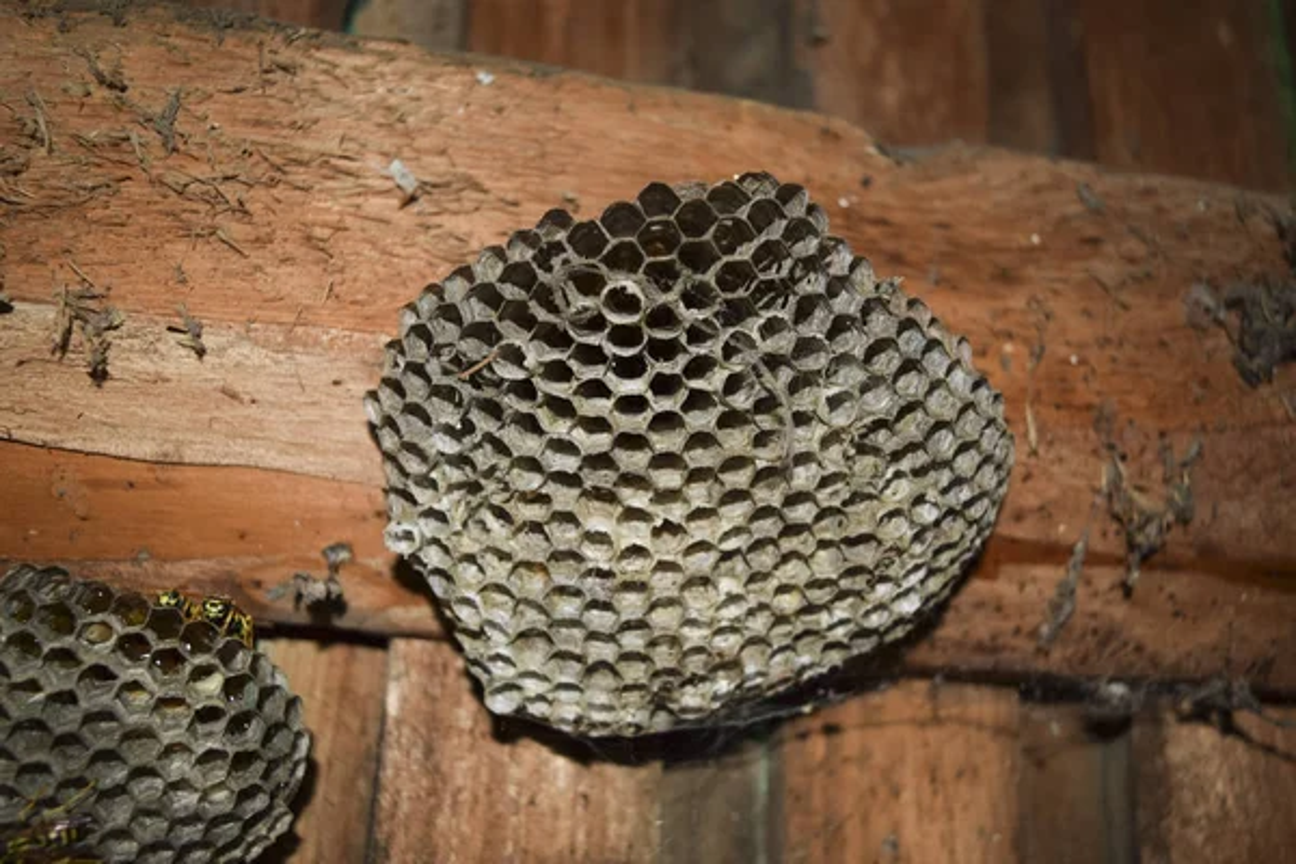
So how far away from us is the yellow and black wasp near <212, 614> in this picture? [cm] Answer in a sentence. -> In this image, the depth of the yellow and black wasp near <212, 614> is roughly 23.9 cm.
